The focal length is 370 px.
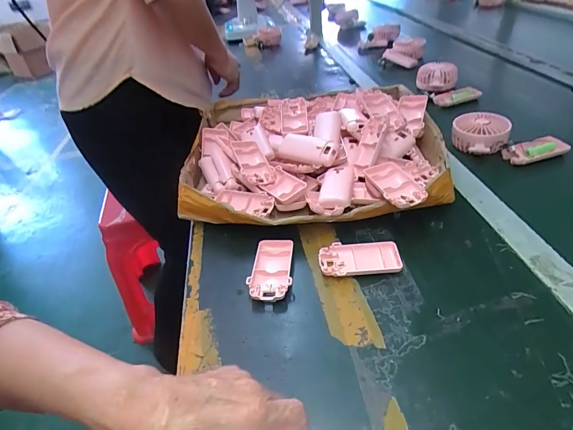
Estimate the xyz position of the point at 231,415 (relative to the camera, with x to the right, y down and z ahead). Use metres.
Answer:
(-0.034, 0.126, 0.230)

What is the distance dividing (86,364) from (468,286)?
0.376m

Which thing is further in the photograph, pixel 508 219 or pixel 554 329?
pixel 508 219

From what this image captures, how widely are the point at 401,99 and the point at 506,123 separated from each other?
0.179 m

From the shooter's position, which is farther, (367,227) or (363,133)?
(363,133)

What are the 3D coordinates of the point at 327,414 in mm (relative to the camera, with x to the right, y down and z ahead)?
(36, 174, 319)

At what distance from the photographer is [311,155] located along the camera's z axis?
565mm

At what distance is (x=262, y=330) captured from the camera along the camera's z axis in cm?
39.4

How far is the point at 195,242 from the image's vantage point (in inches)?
20.66

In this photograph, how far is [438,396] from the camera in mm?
318

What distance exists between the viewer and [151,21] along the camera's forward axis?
0.630m

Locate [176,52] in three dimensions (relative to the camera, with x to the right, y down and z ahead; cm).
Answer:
(-21.6, -31.8, 71.9)

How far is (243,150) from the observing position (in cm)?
59.2

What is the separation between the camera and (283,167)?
0.572 m

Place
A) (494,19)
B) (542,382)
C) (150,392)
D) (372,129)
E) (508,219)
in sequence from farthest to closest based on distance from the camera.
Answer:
(494,19) → (372,129) → (508,219) → (542,382) → (150,392)

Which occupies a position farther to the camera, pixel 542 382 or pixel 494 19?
pixel 494 19

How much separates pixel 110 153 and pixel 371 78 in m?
0.814

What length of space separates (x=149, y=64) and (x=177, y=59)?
0.058m

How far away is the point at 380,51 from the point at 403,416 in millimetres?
1192

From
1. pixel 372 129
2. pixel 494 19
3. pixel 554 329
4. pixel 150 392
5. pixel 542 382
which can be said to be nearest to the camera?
pixel 150 392

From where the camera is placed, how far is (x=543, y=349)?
343 millimetres

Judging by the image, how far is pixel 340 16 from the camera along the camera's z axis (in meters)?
1.711

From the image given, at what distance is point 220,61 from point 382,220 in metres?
0.503
